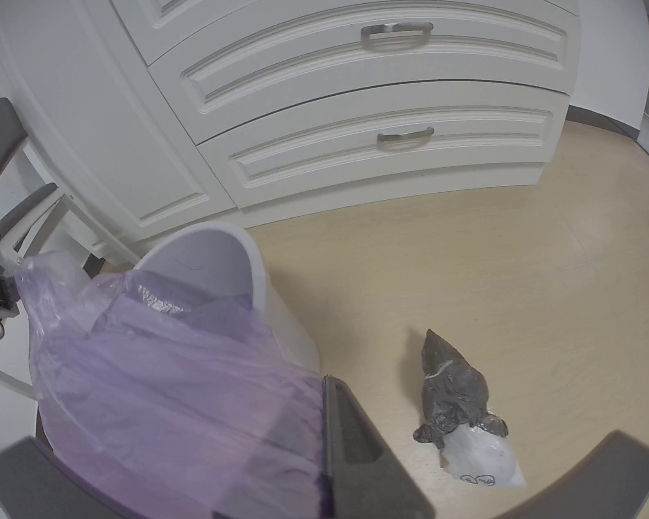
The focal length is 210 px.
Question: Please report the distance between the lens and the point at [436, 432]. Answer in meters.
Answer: The range from the camera to the point at [436, 432] is 0.198 meters.

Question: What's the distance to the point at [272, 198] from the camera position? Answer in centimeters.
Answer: Seen from the camera, the point at [272, 198] lies at a depth of 48.4 centimeters.

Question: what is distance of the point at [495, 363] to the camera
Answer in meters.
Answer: The camera sees the point at [495, 363] at a depth of 0.252 meters.

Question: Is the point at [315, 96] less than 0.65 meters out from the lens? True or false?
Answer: true

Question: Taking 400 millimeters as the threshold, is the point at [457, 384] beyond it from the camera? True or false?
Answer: false

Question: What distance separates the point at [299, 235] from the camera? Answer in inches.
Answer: From the lens, the point at [299, 235] is about 20.2 inches away.

